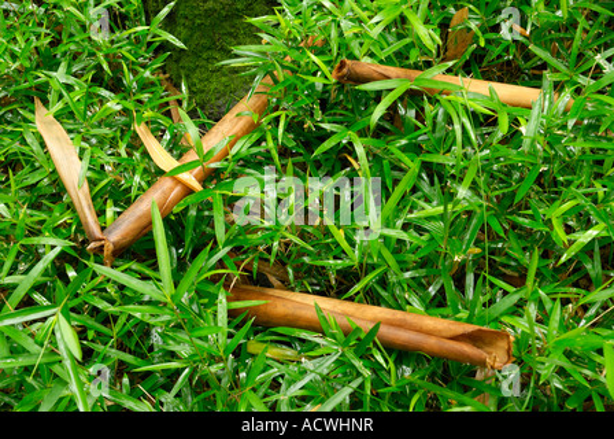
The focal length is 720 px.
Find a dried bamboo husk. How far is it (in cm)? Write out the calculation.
Location: (389, 324)
Edge pixels: (228, 297), (510, 351)
Size in pixels = √((510 - 228)² + (351 - 297)²) = 287 px
Real size ≈ 30.3 cm
Depth = focal length · real size / size in pixels = 720 · 30.3 / 287 = 76.0 cm
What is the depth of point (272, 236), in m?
0.816
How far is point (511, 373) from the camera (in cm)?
72.8
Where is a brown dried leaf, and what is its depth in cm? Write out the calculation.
Location: (69, 169)
Edge pixels: (37, 98), (100, 242)
Size in pixels = √((100 - 37)² + (242 - 98)²) = 157 px
Real size ≈ 18.4 cm
Depth = focal length · real size / size in pixels = 720 · 18.4 / 157 = 84.4 cm
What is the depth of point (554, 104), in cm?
84.3
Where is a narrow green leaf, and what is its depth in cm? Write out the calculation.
Location: (71, 369)
Edge pixels: (58, 314), (84, 410)
Size in pixels = √((84 - 58)² + (410 - 314)²) = 99 px
Real size ≈ 9.6 cm
Depth = focal length · real size / size in pixels = 720 · 9.6 / 99 = 69.8 cm
